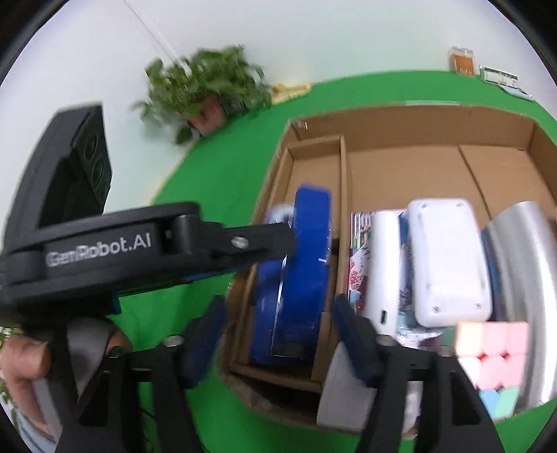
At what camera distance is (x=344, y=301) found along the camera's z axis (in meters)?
0.105

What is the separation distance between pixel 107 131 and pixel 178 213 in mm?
704

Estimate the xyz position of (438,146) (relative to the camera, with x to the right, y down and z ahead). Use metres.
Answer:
(0.252, -0.138, 0.241)

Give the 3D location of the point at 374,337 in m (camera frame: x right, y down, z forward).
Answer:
(0.041, 0.043, 0.075)

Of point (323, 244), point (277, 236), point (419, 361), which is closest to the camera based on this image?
point (419, 361)

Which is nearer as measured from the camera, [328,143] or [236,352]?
[236,352]

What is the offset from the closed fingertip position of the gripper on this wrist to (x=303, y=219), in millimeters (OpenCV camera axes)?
(20, -49, 34)

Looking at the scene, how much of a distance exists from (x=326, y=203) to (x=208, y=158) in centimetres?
52.3

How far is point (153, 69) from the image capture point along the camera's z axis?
0.500m

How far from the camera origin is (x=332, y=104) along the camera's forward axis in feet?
1.533

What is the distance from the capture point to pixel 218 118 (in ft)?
2.335

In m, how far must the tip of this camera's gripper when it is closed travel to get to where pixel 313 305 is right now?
0.028

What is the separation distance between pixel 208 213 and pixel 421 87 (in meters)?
0.637

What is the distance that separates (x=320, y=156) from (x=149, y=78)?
2.417 ft

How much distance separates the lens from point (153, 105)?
561 millimetres

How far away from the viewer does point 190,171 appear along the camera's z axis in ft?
1.936

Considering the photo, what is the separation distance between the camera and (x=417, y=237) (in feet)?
0.502

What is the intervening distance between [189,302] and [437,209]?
349 mm

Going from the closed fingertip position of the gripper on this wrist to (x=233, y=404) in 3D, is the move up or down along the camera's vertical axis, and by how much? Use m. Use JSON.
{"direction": "down", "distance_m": 0.164}

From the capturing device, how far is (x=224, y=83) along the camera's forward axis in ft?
1.973

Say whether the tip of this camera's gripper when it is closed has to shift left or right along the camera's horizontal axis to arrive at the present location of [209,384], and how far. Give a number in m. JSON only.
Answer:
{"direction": "left", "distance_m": 0.088}

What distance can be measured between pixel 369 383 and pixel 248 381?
109mm

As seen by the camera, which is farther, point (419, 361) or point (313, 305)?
point (313, 305)

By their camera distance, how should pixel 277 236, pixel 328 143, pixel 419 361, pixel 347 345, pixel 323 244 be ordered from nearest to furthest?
pixel 419 361, pixel 347 345, pixel 277 236, pixel 323 244, pixel 328 143

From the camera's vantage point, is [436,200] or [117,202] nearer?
[436,200]

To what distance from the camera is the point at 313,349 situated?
0.127 m

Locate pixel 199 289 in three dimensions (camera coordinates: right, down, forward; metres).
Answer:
(-0.120, 0.084, 0.313)
